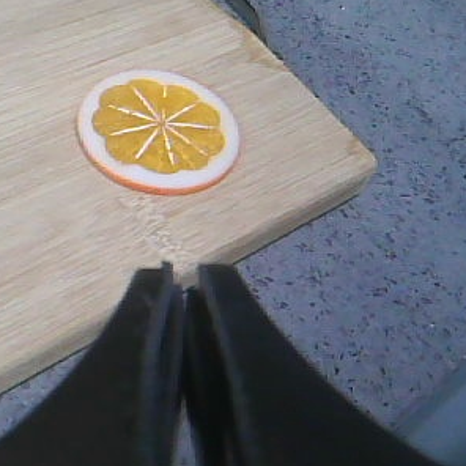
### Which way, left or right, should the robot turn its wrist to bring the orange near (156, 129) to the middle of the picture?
left

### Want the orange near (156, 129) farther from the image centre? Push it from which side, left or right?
right

